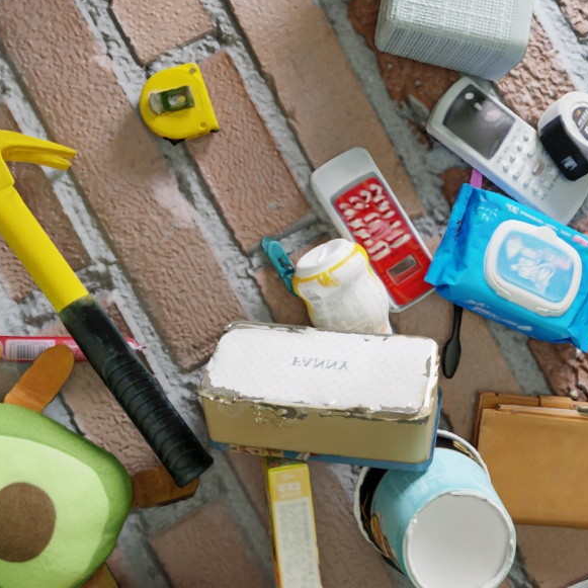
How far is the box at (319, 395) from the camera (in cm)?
67.9
